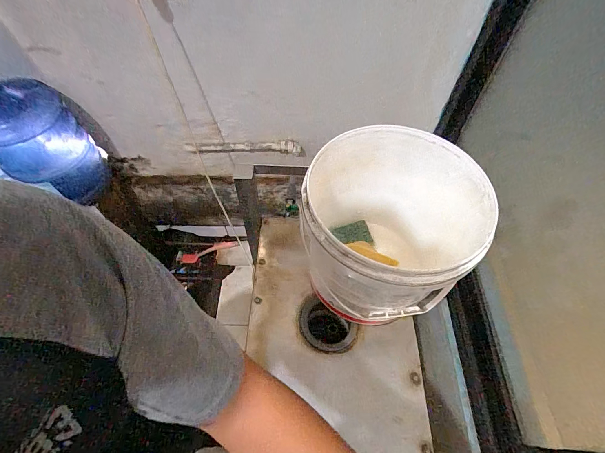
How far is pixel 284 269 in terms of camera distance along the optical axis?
75.9 centimetres

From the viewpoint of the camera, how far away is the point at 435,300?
22.96 inches

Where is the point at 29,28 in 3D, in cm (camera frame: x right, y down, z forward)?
(-69.9, -50.8, 80.3)

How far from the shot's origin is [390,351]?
26.24 inches

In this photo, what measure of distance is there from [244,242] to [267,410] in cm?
125.3

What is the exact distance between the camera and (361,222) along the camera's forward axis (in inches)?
31.44

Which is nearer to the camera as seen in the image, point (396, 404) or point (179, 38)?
point (396, 404)

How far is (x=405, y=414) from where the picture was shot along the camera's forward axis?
606mm

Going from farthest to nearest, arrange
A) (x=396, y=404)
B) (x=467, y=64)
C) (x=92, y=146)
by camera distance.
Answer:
(x=92, y=146) → (x=467, y=64) → (x=396, y=404)

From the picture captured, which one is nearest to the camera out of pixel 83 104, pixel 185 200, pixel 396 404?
pixel 396 404

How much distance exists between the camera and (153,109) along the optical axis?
3.202 ft

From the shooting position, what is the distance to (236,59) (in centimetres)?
89.8

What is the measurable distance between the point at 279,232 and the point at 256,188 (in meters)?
0.528

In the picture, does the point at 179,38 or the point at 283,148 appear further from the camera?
the point at 283,148

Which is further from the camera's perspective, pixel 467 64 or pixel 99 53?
pixel 99 53

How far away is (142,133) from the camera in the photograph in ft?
3.543

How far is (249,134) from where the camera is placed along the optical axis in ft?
3.596

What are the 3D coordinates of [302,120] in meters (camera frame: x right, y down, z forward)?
(0.000, -0.363, 1.071)

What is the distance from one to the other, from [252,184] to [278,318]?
2.303ft

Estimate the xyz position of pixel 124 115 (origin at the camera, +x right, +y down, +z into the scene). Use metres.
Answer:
(-0.576, -0.359, 1.014)

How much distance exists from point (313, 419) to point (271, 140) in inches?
36.19

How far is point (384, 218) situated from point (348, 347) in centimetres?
31.2

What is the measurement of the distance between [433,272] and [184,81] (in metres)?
0.947
